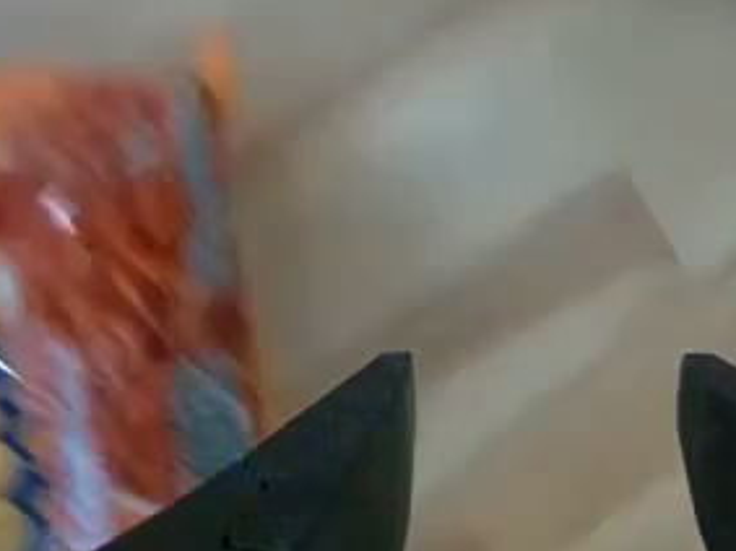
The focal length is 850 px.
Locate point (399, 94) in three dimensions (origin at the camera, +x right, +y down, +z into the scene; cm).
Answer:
(0.8, -4.6, 21.2)

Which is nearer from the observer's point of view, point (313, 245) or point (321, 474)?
point (321, 474)

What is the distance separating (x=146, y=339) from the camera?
0.566ft

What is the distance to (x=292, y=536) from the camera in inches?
2.51

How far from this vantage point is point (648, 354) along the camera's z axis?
0.235 meters

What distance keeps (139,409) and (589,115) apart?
0.436 feet

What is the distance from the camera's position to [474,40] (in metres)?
0.212

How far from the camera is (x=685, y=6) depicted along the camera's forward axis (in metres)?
0.218

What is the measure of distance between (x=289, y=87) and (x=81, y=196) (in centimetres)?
6.3

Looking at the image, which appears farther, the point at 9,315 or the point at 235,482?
the point at 9,315

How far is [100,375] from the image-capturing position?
17.1 cm

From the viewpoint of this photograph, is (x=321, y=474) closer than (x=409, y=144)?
Yes

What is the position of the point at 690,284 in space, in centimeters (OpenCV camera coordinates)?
(9.3, 0.3, 23.3)

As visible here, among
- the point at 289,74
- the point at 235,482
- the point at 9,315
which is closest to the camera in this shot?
the point at 235,482

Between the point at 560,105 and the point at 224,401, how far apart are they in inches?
4.46

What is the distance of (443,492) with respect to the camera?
233mm

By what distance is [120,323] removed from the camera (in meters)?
0.170

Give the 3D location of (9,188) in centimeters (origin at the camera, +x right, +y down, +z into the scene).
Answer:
(-6.5, -1.6, 16.3)

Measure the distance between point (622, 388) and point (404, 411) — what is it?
15.8 centimetres

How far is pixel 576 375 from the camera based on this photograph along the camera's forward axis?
9.16 inches

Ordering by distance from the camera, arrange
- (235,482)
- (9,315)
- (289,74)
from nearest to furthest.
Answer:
(235,482) → (9,315) → (289,74)

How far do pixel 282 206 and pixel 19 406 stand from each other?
75 millimetres

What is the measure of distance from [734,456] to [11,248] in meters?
0.133
